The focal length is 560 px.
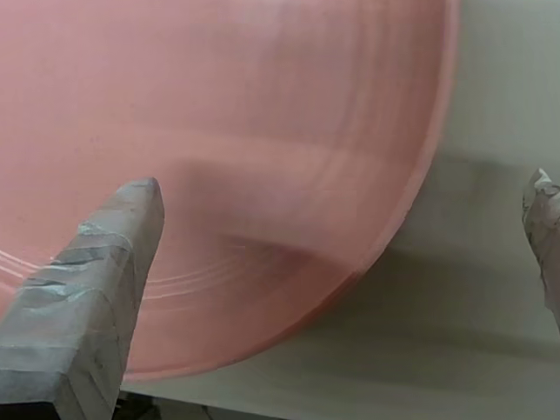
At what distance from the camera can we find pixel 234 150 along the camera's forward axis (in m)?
0.16

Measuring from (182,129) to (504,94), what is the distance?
8.8 cm

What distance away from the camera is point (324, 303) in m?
0.15

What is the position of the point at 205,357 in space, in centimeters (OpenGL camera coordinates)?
(-2.2, -4.4, -16.4)

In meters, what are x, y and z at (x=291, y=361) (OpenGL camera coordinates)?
(0.004, -0.050, -0.183)

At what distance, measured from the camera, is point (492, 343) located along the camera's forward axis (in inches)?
6.66

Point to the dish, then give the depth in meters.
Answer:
(93,70), 0.158 meters

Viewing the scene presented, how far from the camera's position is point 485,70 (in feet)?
0.45

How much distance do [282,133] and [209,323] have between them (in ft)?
0.20

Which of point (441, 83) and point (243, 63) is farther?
point (243, 63)

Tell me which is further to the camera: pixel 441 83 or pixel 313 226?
pixel 313 226

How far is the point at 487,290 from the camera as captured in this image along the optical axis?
0.530ft

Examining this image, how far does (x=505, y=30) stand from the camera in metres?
0.13

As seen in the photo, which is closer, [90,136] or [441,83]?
[441,83]

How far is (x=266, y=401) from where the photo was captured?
192 millimetres

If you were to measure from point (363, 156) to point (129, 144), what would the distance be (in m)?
0.07

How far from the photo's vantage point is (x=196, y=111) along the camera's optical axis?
0.529 ft

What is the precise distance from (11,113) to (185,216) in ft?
0.19
